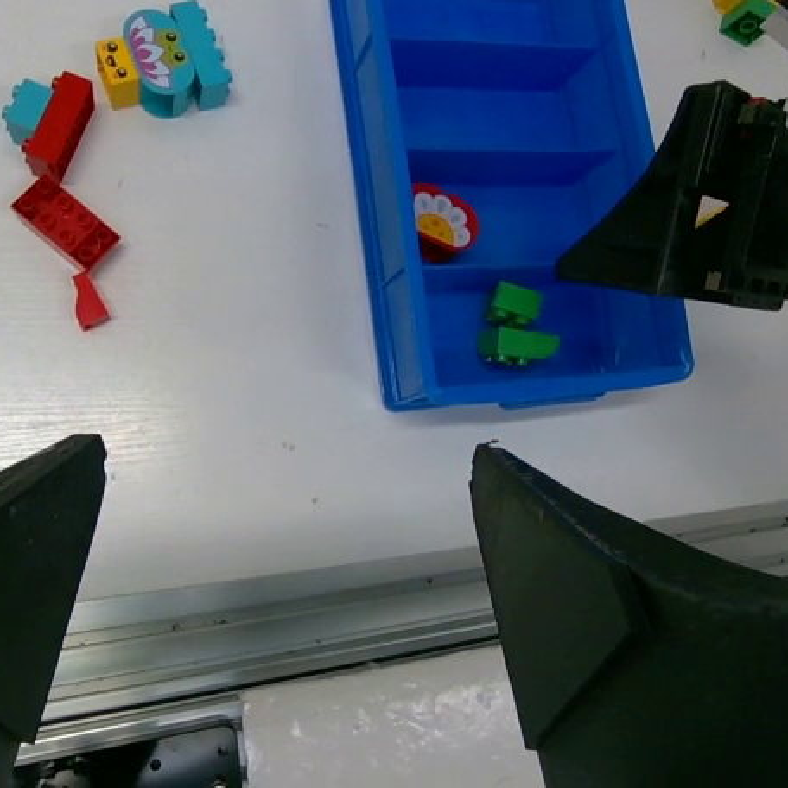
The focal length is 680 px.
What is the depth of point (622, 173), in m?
0.487
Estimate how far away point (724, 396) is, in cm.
55.4
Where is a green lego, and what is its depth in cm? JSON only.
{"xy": [505, 346], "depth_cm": 46.9}
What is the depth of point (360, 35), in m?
0.464
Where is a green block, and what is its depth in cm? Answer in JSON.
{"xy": [743, 23], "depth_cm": 60.4}
